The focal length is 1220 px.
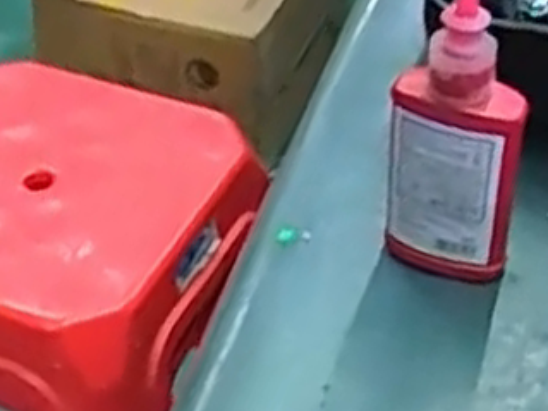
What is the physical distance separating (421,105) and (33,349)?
49.5 cm

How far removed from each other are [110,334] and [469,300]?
0.429m

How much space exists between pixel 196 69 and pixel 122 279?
79.9cm

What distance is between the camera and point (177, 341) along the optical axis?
36.28 inches

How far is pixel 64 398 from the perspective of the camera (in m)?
0.911

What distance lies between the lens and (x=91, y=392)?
2.945 feet

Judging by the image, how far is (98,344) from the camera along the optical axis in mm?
908

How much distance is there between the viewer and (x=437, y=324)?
0.529 meters

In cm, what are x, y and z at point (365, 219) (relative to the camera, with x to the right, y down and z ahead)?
(4.4, 0.7, 58.9)

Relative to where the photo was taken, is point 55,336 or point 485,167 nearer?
point 485,167

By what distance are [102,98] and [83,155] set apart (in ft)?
0.237

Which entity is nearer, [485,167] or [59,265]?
[485,167]

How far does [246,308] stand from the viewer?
529 millimetres

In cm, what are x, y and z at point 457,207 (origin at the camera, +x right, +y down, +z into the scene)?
(7.8, 0.1, 51.8)

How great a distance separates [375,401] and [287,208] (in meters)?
0.114

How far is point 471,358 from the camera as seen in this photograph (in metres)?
0.509

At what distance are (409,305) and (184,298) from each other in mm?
444

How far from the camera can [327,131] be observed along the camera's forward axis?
0.661 metres

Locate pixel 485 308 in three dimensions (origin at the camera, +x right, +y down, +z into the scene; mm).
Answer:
(93, 45, 534)

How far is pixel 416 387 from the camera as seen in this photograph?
498 millimetres

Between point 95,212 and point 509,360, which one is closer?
point 509,360
